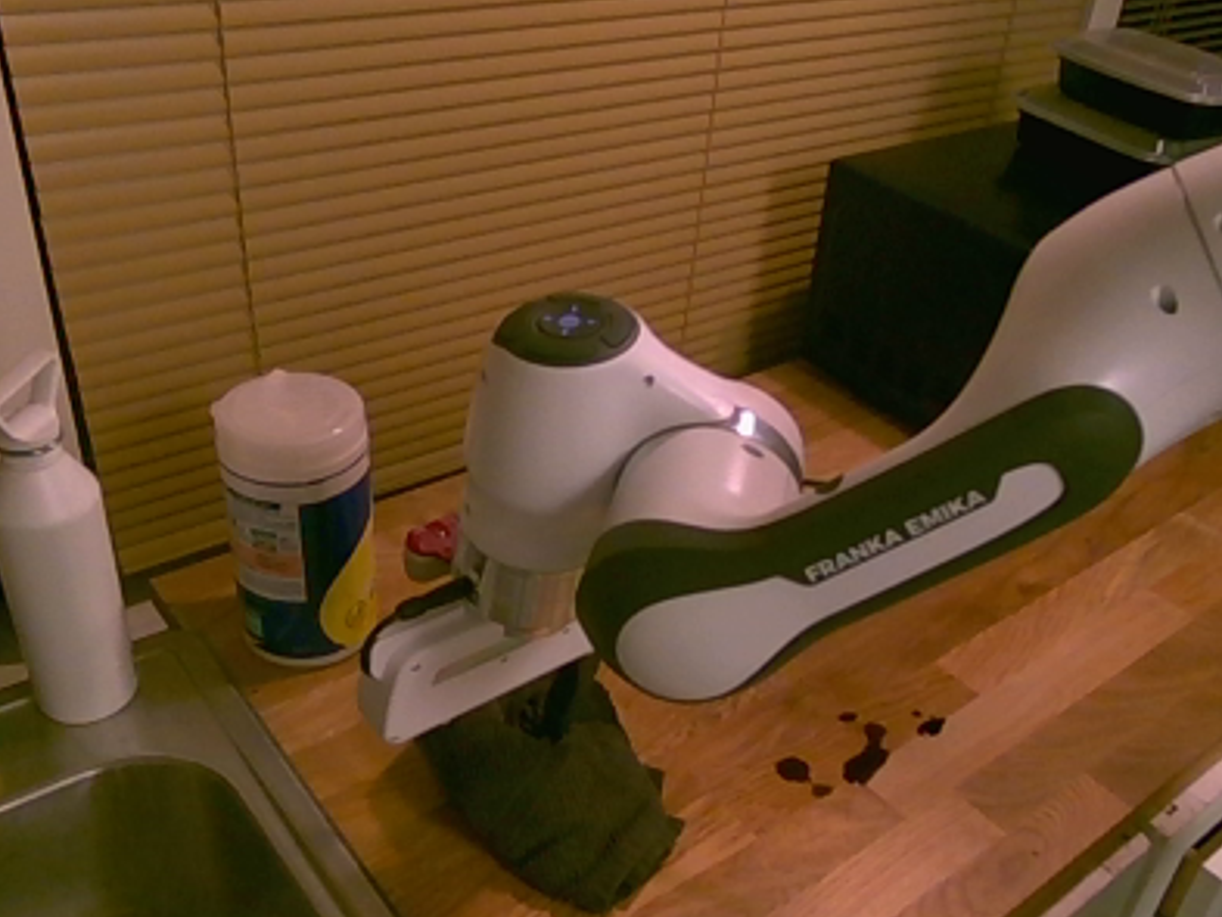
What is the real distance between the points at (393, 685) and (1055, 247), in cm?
40.3
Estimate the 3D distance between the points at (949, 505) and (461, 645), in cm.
29.6
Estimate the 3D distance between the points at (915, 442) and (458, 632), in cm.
28.5
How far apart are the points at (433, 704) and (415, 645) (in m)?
0.053
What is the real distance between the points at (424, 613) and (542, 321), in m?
0.178
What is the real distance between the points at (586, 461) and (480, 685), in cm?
18.3
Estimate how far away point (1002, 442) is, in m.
0.502
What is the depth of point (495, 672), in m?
0.728
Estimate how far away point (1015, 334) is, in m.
0.524
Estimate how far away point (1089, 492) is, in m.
0.512
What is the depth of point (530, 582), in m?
0.664
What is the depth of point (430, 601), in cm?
67.3
